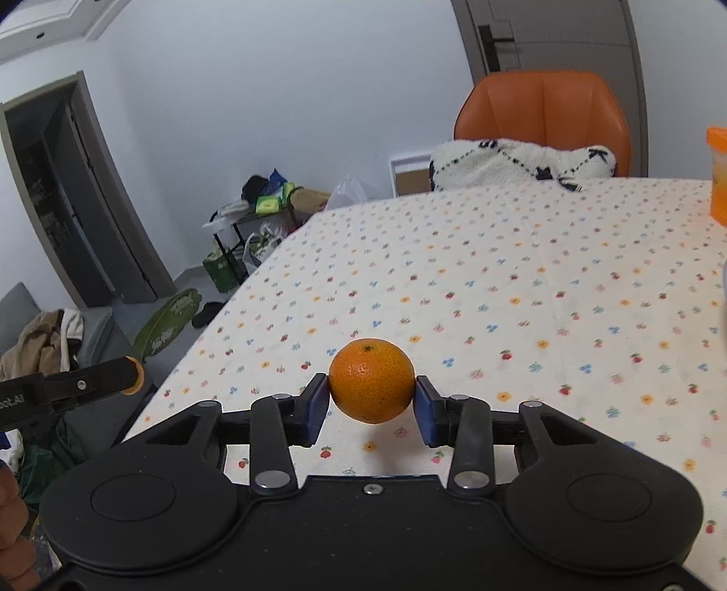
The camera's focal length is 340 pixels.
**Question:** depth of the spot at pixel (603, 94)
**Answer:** 553 mm

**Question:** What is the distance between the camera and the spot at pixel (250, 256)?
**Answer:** 1745 mm

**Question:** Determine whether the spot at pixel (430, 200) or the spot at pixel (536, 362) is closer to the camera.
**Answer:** the spot at pixel (536, 362)

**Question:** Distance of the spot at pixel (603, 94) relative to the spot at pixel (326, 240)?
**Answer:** 743 mm

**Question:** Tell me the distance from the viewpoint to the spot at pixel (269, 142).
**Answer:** 1687 mm

